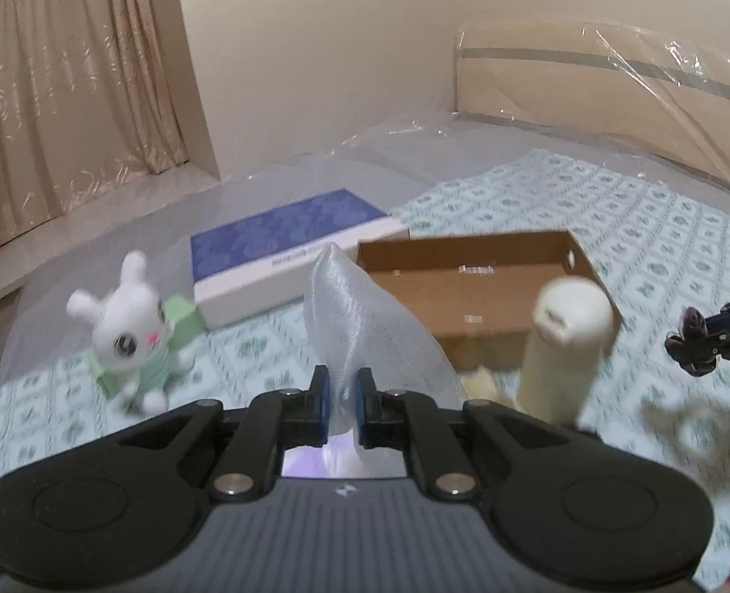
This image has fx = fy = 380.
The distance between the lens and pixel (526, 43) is 1238 mm.
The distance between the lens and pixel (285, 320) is 543 mm.
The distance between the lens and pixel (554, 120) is 1303 mm.
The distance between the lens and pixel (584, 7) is 966 mm.
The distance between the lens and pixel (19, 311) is 652 mm.
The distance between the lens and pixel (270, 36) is 1074 mm.
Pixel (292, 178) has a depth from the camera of 1072 mm.
